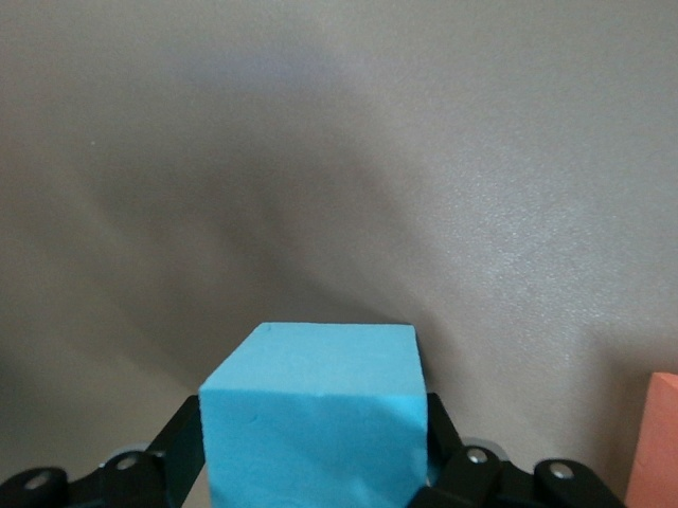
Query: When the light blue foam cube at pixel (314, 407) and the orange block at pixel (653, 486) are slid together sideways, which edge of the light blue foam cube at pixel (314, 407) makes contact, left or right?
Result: right
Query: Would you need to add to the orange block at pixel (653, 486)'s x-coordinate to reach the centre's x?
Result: no
